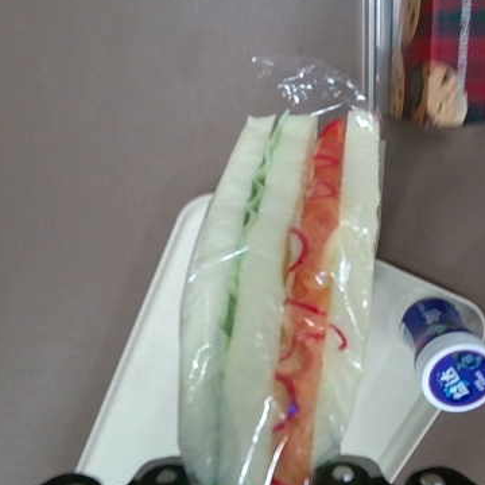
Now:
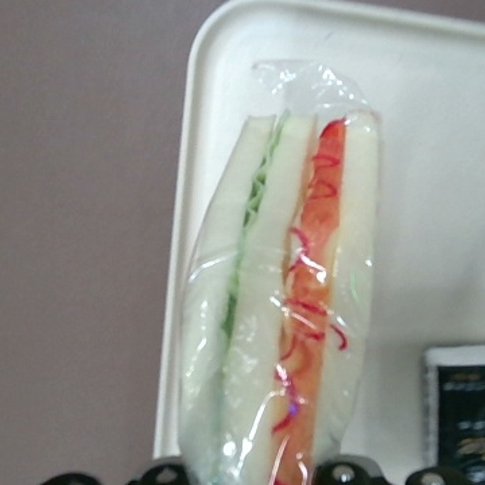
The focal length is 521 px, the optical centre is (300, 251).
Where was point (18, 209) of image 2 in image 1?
[51, 260]
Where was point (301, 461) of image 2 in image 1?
moved
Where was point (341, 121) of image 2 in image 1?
moved
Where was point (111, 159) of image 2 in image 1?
[117, 249]
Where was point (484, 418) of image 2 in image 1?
hidden
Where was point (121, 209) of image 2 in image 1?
[115, 277]
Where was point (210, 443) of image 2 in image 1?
moved
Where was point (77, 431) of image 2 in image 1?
[51, 391]
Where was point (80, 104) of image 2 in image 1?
[106, 214]
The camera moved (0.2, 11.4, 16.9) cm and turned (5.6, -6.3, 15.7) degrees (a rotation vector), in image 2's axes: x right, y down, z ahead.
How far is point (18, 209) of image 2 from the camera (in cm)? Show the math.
In image 1: (51, 260)
Lens distortion: small
Without the rotation = (51, 260) rotated by (-5.6, 6.3, -15.7) degrees = (133, 367)
Disparity in y = 367 - 209 = 158 px
Pixels from centre = 367 - 251 = 116 px
Depth = (focal length * move down - pixels from centre * move ahead) / disparity = (521 * 11.4 - 116 * 16.9) / 158 = (5939.4 - 1960.4) / 158 = 3979 / 158 = 25.2 cm
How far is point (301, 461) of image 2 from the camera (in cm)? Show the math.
In image 1: it moved, so can't triangulate
Depth ~ 11.5 cm
